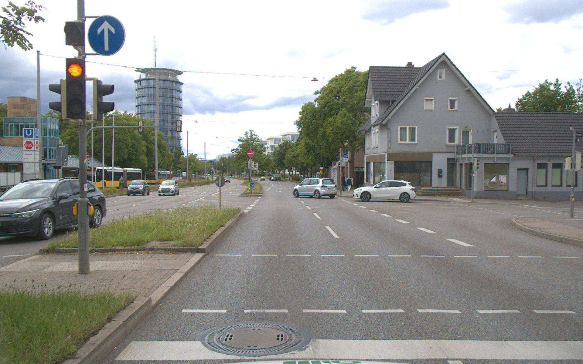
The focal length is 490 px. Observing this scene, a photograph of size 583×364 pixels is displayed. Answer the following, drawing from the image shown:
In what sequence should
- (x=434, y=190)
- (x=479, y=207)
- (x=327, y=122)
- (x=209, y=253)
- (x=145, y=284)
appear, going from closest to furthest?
(x=145, y=284) → (x=209, y=253) → (x=479, y=207) → (x=434, y=190) → (x=327, y=122)

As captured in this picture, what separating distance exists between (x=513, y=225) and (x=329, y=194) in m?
21.7

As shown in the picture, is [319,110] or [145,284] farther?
[319,110]

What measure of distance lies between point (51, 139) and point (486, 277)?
6573cm

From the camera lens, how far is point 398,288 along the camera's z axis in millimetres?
7068

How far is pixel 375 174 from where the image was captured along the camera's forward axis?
165 ft

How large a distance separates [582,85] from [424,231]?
5297 cm

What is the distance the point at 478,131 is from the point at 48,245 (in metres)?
40.0

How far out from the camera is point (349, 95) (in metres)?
60.1

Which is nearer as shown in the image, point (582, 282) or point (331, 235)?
point (582, 282)

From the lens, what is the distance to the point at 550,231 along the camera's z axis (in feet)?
46.5

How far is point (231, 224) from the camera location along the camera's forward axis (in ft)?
47.4

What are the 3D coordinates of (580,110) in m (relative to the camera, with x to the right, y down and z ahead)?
(29.31, -6.70, 50.57)

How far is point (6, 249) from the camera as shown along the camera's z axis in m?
10.8

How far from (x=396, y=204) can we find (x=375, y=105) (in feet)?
66.7

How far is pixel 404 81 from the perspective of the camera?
157 ft

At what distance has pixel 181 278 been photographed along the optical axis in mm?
7239

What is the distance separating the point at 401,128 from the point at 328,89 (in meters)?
19.8

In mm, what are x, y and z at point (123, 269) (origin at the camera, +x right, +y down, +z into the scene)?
(-2835, 1408, 8023)

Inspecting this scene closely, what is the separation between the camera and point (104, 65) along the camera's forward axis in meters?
7.45

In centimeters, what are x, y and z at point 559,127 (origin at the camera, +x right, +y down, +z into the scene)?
(2264, -422, 4225)

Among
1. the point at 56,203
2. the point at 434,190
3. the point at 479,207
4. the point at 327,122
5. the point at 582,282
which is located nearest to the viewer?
the point at 582,282

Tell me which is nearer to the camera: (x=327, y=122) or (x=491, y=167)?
(x=491, y=167)
